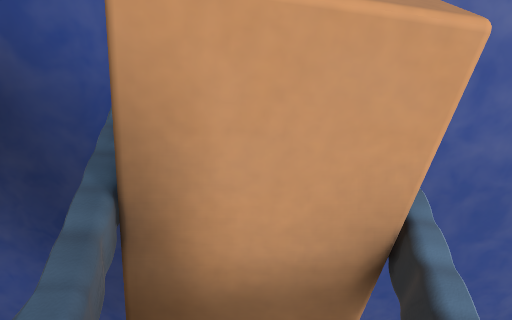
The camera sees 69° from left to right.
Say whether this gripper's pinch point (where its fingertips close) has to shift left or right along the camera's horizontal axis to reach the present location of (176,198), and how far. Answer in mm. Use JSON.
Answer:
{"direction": "left", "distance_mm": 24}

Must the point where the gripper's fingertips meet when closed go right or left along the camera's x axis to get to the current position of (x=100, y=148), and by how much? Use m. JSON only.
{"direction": "left", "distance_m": 0.055}

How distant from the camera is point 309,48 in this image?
0.09m

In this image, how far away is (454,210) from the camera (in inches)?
16.23

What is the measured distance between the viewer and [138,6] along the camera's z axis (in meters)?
0.08

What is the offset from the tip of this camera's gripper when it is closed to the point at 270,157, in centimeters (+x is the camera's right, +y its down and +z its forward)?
(0.3, 1.0, -7.4)

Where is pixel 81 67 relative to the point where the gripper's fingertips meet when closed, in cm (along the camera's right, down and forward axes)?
(-15.3, -7.0, 15.1)

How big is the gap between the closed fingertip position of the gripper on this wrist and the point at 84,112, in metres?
0.24

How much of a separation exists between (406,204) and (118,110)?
0.09 m

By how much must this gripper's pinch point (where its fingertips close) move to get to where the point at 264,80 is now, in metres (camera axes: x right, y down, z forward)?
(0.002, -0.008, -0.085)

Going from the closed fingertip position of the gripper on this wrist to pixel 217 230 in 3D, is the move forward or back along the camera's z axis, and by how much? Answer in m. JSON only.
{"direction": "back", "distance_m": 0.060}

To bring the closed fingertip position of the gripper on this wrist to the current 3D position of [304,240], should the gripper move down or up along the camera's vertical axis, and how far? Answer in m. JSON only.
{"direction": "down", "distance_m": 0.037}

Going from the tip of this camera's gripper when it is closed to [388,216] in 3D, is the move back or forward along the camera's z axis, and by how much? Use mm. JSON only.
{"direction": "back", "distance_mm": 62}

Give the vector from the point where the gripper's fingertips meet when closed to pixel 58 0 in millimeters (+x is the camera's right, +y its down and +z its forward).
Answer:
(-158, -116, 123)

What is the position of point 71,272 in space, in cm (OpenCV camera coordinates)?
(-4.2, 2.5, 8.5)

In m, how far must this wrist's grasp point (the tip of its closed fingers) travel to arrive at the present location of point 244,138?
0.08

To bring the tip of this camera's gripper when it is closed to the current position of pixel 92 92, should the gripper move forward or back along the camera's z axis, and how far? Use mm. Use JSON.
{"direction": "forward", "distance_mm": 163}

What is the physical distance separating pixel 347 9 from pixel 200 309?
11.1 centimetres

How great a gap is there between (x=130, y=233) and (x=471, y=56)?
0.11 meters

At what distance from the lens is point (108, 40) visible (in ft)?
0.28
